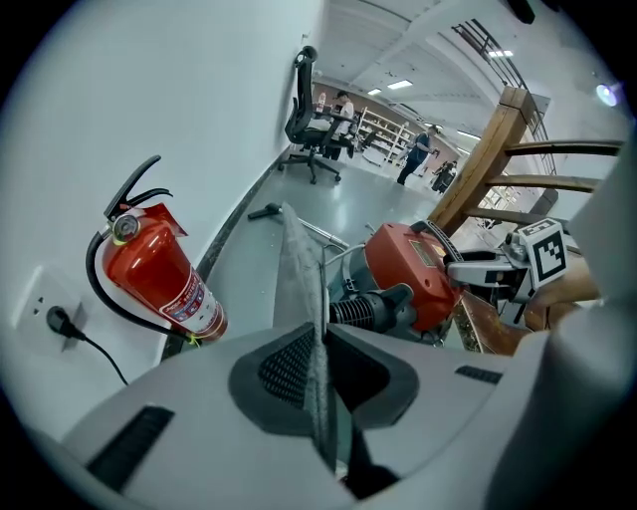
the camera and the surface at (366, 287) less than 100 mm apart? no
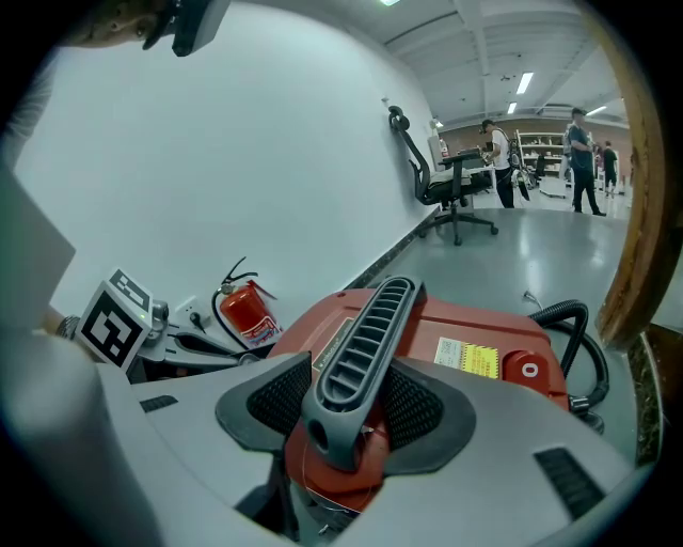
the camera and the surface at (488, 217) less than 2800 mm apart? yes
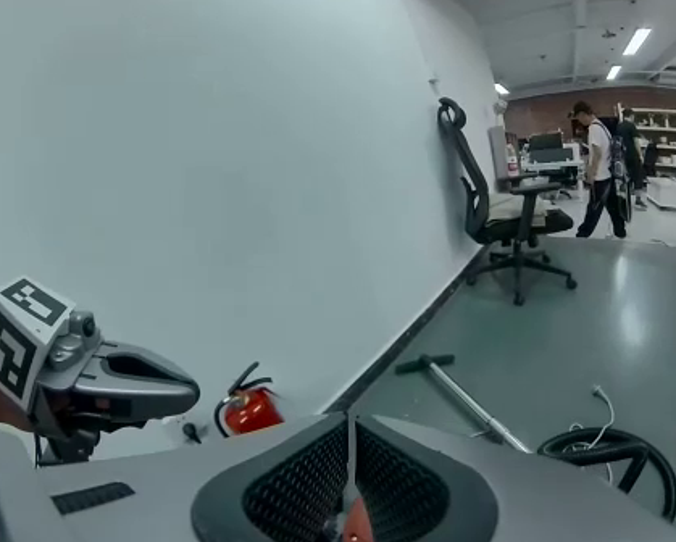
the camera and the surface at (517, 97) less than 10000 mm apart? yes
